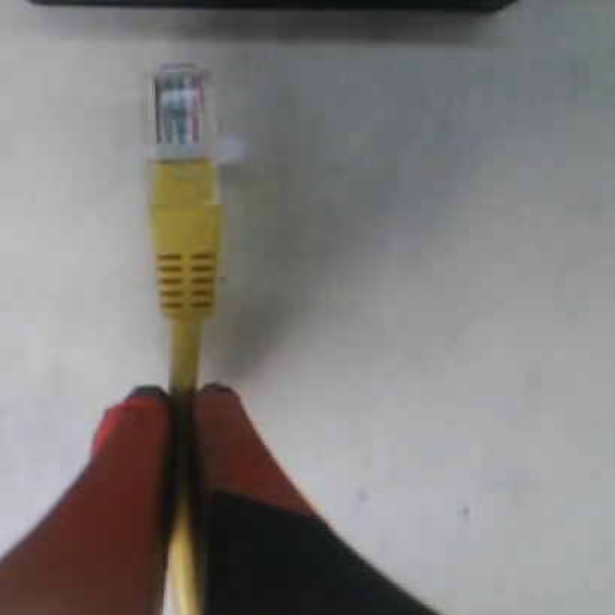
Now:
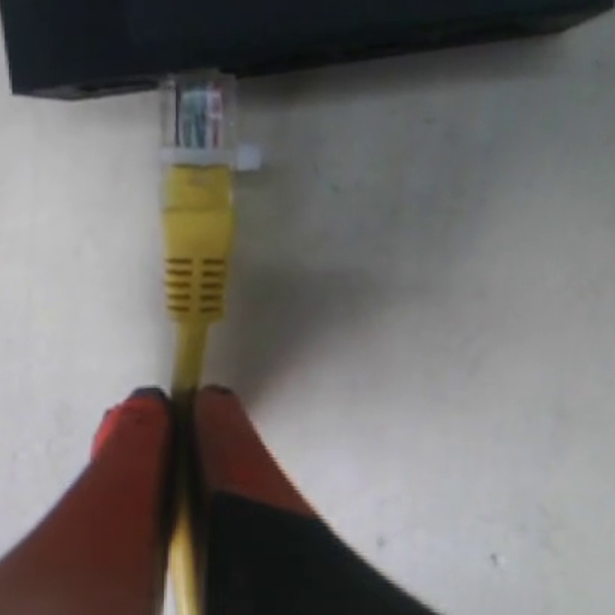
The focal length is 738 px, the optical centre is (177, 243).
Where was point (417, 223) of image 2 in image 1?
[402, 193]
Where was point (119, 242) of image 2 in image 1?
[114, 208]
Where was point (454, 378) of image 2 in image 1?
[432, 340]
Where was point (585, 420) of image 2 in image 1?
[550, 379]
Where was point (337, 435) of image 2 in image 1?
[321, 396]
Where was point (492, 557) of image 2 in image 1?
[463, 510]
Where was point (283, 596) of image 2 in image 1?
on the gripper
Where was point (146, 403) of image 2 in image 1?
on the gripper
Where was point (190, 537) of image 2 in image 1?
on the gripper
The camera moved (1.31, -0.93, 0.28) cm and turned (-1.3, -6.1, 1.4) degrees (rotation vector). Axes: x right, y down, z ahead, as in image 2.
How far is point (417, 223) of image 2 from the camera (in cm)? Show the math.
In image 1: (402, 193)
Lens distortion: small
Without the rotation = (402, 193) rotated by (1.3, 6.1, -1.4) degrees = (490, 167)
Shift in x = 490 − 417 = 73 px
Pixels from centre = 490 − 177 = 313 px
Depth = (focal length × move right − pixels from centre × move ahead) / shift = (738 × 1.31 − 313 × 0.28) / 73 = (966.78 − 87.64) / 73 = 879.14 / 73 = 12.0 cm
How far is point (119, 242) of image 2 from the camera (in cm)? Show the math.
In image 1: (114, 208)
Lens distortion: small
Without the rotation = (114, 208) rotated by (1.3, 6.1, -1.4) degrees = (192, 192)
Shift in x = 192 − 119 = 73 px
Pixels from centre = 192 − 177 = 15 px
Depth = (focal length × move right − pixels from centre × move ahead) / shift = (738 × 1.31 − 15 × 0.28) / 73 = (966.78 − 4.2) / 73 = 962.58 / 73 = 13.2 cm
